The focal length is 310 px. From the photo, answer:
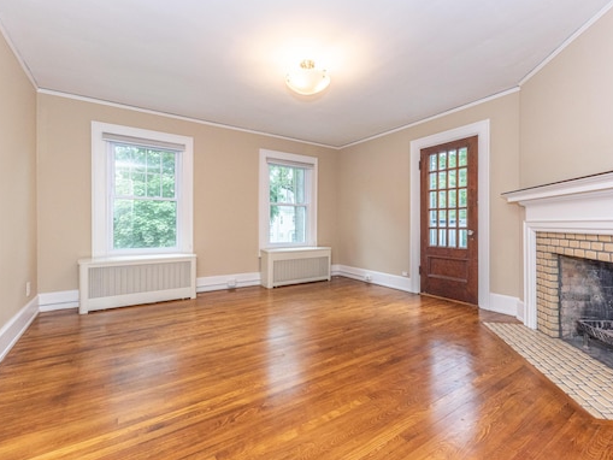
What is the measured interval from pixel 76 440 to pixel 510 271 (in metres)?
3.97

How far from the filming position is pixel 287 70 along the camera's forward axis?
3.08 metres

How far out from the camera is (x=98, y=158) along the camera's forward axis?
394cm

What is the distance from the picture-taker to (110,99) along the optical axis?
12.8ft

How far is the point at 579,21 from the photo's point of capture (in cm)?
237

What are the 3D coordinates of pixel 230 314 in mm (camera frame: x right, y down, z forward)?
(-853, 960, 3545)

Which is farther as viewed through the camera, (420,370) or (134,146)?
(134,146)

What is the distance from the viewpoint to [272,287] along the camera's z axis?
501 centimetres

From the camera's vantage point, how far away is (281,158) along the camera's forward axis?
212 inches

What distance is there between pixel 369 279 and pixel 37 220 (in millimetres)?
4578

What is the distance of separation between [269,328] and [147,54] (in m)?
2.77

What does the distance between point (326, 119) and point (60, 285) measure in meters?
3.96

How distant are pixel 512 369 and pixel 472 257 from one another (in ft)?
6.23

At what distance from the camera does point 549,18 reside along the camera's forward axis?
2335 millimetres

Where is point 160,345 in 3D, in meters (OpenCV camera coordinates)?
(-1.23, 0.98, 2.67)

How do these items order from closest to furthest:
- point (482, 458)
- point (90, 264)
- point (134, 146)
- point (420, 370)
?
point (482, 458)
point (420, 370)
point (90, 264)
point (134, 146)

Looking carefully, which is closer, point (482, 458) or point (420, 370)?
point (482, 458)

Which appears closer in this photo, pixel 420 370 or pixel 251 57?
pixel 420 370

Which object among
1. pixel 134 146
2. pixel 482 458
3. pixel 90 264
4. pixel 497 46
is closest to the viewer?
pixel 482 458

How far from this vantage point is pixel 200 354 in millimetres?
2474

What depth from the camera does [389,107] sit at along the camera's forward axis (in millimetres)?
4047

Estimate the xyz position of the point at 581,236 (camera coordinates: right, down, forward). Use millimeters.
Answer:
(2122, 52, 2386)

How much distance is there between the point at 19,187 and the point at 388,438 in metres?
3.62
